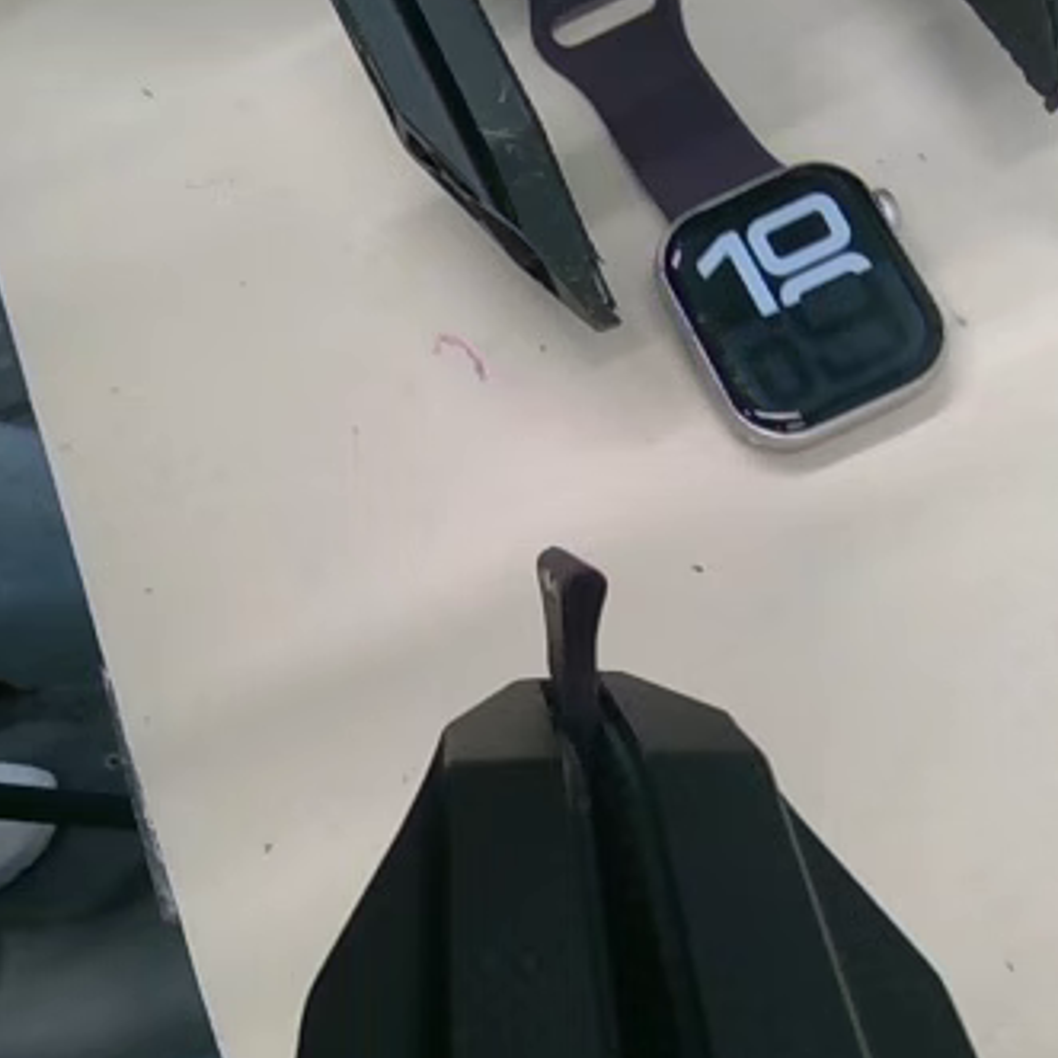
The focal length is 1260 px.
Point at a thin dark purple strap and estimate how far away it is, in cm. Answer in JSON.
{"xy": [644, 78], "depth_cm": 21.3}
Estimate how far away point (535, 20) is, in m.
0.223
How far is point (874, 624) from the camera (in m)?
0.174
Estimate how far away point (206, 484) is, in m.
0.208
